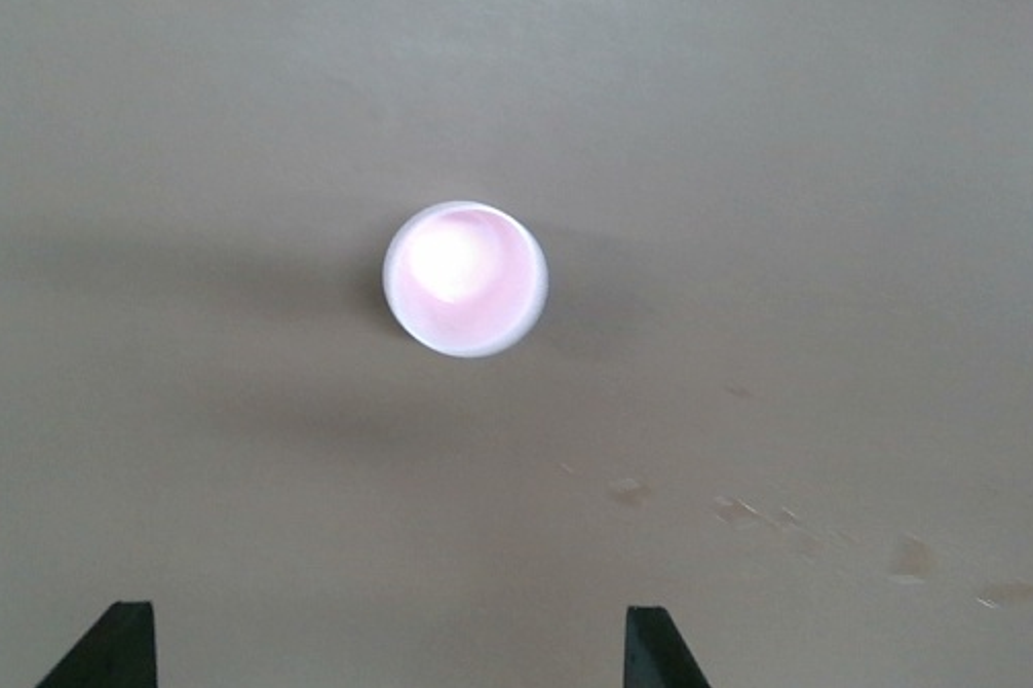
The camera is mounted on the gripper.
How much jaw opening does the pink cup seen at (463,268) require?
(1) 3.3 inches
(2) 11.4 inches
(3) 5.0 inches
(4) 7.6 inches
(1)
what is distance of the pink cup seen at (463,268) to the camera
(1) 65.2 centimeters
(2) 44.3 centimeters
(2)
